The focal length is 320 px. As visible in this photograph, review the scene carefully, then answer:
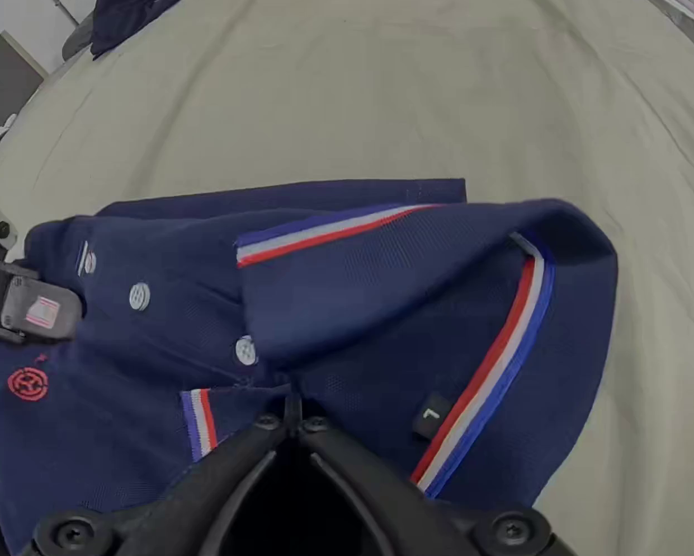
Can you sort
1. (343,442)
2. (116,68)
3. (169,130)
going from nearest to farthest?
(343,442), (169,130), (116,68)

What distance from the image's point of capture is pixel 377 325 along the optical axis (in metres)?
0.100

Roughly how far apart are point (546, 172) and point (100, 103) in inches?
19.19

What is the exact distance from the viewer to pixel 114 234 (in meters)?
0.137

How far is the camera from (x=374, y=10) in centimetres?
21.8

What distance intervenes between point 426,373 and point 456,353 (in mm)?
12

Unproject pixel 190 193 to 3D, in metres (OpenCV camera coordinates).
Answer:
(-0.091, -0.050, 0.168)

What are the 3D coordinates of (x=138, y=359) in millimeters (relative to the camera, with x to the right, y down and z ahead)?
(-92, 38, 118)

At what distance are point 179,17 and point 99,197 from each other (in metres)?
0.443

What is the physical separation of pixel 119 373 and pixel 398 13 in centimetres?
32.5

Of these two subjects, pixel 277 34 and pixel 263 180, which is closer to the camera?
pixel 263 180

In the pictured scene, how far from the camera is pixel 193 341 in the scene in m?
0.117

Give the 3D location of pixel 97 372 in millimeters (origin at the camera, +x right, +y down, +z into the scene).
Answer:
(-121, 49, 120)

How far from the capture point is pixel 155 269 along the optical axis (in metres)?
0.125

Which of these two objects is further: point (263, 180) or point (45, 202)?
point (45, 202)

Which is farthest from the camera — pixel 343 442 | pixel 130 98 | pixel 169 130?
pixel 130 98

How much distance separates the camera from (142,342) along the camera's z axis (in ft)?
0.390

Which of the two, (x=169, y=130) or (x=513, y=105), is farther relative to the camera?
(x=169, y=130)

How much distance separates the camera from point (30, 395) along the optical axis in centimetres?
11.1

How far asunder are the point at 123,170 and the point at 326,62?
0.180m

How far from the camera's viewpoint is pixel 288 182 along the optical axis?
154 mm

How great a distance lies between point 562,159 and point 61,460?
0.960 ft

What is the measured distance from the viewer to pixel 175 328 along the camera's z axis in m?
0.119
